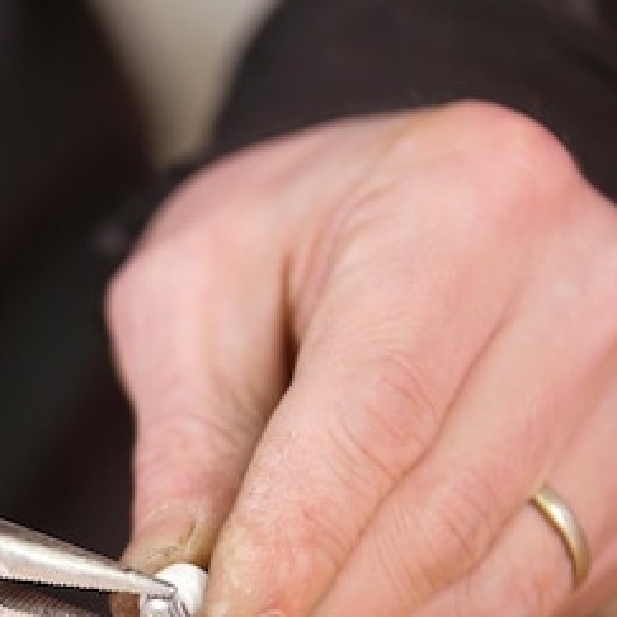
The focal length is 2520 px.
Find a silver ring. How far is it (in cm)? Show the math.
Position in the image: (564, 531)
Endpoints: (544, 486), (585, 580)
Size in the image = sqrt((585 - 544)^2 + (580 - 486)^2) = 103 px
Actual size ≈ 1.8 cm
Depth = focal length * actual size / size in the image = 2520 * 1.8 / 103 = 44.0 cm
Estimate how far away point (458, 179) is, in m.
0.436
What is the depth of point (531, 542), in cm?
43.2
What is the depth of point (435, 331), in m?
0.415
